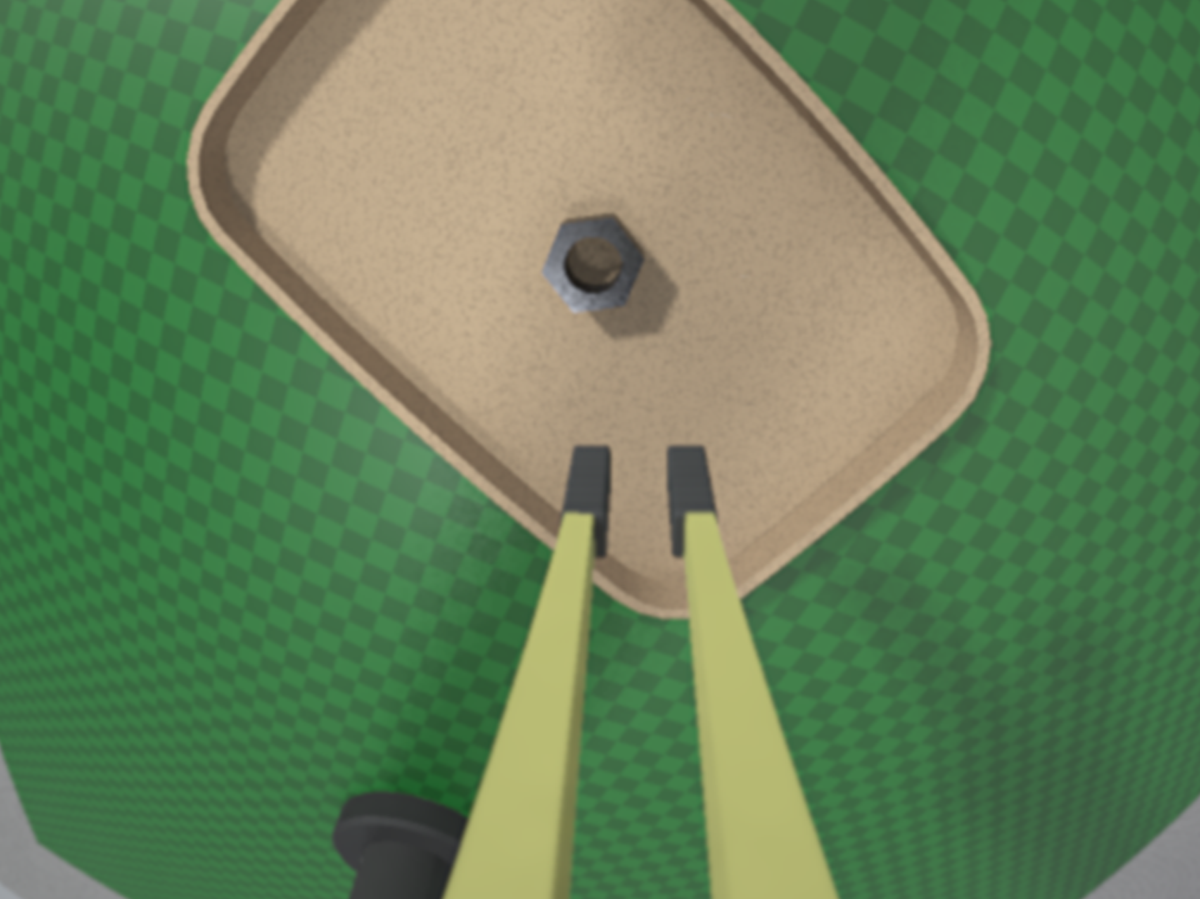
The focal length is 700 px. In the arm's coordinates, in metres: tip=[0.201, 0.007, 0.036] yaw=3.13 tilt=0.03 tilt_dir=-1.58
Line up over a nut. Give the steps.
Nut: pixel (579, 288)
Where the gripper would land: (638, 319)
Gap right in the picture ≈ -0.017 m
Gap up in the picture ≈ 0.013 m
Picture right, in the arm's axes = (cos(yaw), sin(yaw)) = (cos(3.13), sin(3.13)) = (-1.000, 0.012)
Picture up, in the arm's axes = (-sin(yaw), cos(yaw)) = (-0.012, -1.000)
Move = gap right * picture right + gap up * picture up = -0.017 * (-1.000, 0.012) + 0.013 * (-0.012, -1.000) = (0.017, -0.013) m
Target = tip + move = (0.201, 0.007) + (0.017, -0.013) = (0.218, -0.006) m
Length of the move = sqrt(0.017^2 + (-0.013)^2) = 0.021 m
Lined up before the move (within 0.02 m)? 0.021 >= 0.02, so no
